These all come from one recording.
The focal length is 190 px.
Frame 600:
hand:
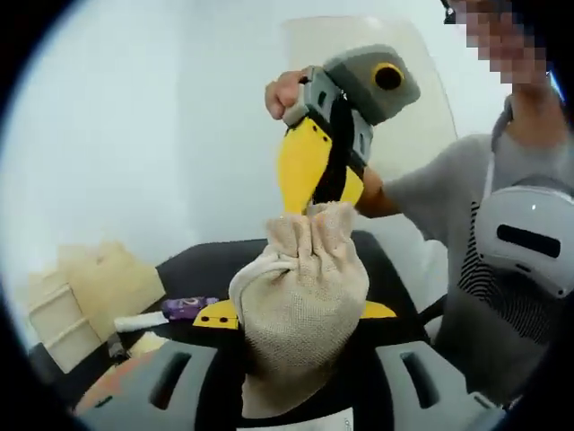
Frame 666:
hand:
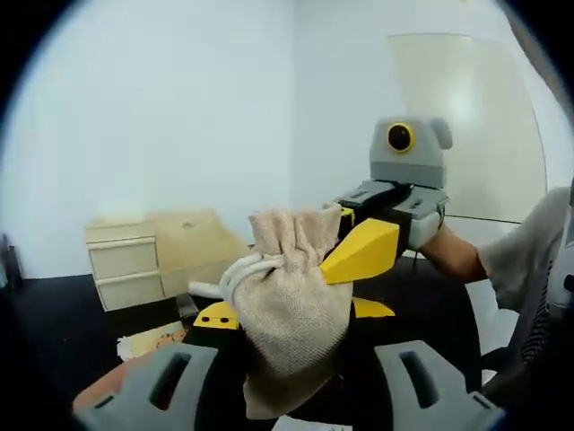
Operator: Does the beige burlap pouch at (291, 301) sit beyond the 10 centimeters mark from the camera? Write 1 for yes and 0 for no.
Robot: 0
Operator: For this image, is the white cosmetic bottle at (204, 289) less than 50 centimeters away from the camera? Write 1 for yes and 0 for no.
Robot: 1
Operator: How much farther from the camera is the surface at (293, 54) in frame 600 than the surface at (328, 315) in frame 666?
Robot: 44.8 centimeters.
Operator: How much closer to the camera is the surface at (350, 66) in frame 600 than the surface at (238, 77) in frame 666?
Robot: 45.6 centimeters.
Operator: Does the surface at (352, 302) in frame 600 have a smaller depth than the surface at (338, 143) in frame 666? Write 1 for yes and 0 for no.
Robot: 1
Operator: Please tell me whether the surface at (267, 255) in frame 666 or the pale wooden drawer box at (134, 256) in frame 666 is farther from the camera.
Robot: The pale wooden drawer box at (134, 256) in frame 666.
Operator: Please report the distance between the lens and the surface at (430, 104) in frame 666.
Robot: 42.8 centimeters.
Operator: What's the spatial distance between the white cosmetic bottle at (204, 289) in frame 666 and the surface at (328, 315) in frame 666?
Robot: 29.9 centimeters.
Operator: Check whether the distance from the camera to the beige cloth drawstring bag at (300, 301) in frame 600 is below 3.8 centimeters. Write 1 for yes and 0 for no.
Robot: 0
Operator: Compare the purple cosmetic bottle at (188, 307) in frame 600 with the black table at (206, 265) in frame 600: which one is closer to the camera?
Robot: The purple cosmetic bottle.
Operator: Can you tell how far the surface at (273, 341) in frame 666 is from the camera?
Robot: 6.9 centimeters.
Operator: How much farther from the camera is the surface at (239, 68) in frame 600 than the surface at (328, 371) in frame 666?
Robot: 49.5 centimeters.
